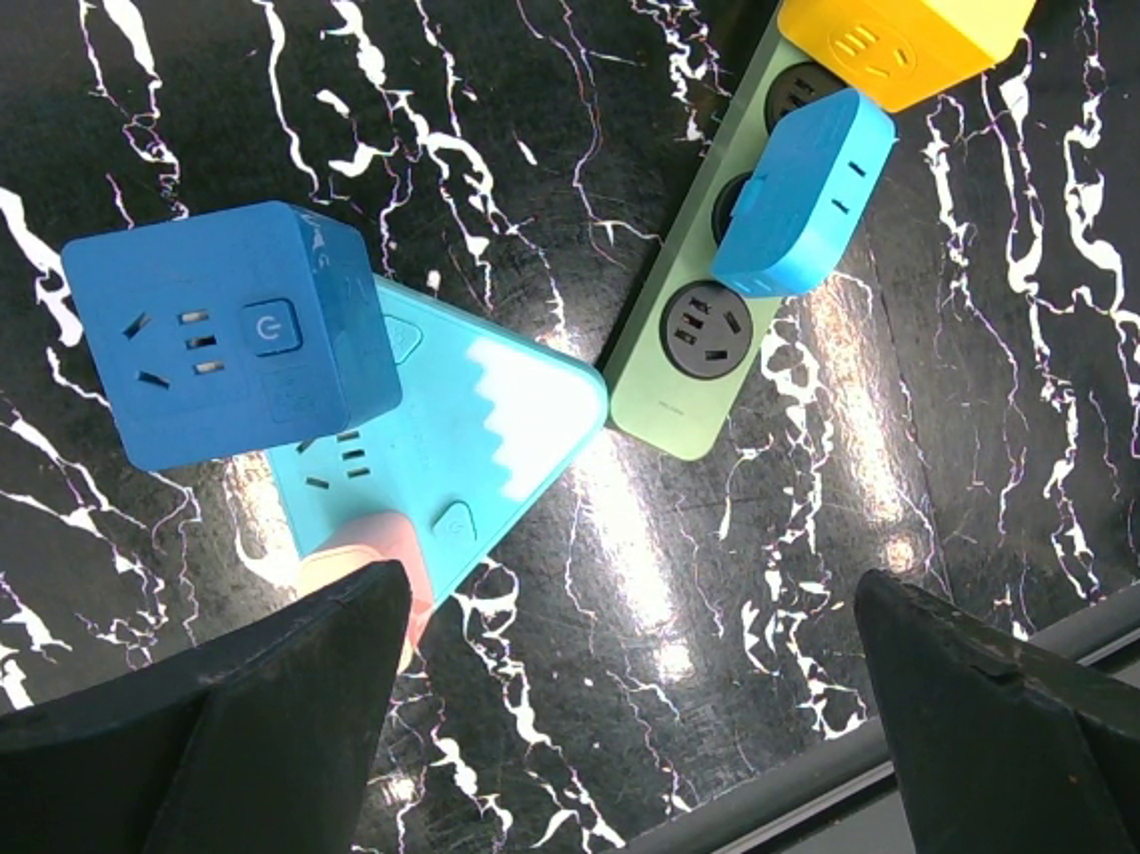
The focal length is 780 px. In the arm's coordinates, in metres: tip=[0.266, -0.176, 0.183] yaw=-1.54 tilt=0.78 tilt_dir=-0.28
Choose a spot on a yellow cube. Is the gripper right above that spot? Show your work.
Yellow cube: pixel (902, 51)
Spot straight below the gripper: (530, 495)
Gap right in the image ≈ 0.120 m
Gap up in the image ≈ 0.150 m
Image right, in the arm's axes = (cos(yaw), sin(yaw)) = (cos(-1.54), sin(-1.54)) = (0.031, -1.000)
Image up, in the arm's axes = (-sin(yaw), cos(yaw)) = (1.000, 0.031)
Move = gap right × image right + gap up × image up = 0.120 × (0.031, -1.000) + 0.150 × (1.000, 0.031) = (0.154, -0.115) m
Target = tip + move = (0.266, -0.176) + (0.154, -0.115) = (0.420, -0.291) m
Length of the move = √(0.154² + (-0.115)²) = 0.192 m
Lined up (within 0.02 m)? 0.192 ≥ 0.02, so no
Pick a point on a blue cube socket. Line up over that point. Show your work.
Blue cube socket: pixel (233, 321)
Spot straight below the gripper: (530, 495)
Gap right in the image ≈ -0.081 m
Gap up in the image ≈ 0.053 m
Image right, in the arm's axes = (cos(yaw), sin(yaw)) = (cos(-1.54), sin(-1.54)) = (0.031, -1.000)
Image up, in the arm's axes = (-sin(yaw), cos(yaw)) = (1.000, 0.031)
Move = gap right × image right + gap up × image up = -0.081 × (0.031, -1.000) + 0.053 × (1.000, 0.031) = (0.050, 0.083) m
Target = tip + move = (0.266, -0.176) + (0.050, 0.083) = (0.316, -0.093) m
Length of the move = √(0.050² + 0.083²) = 0.097 m
Lined up before moving (within 0.02 m)? 0.097 ≥ 0.02, so no
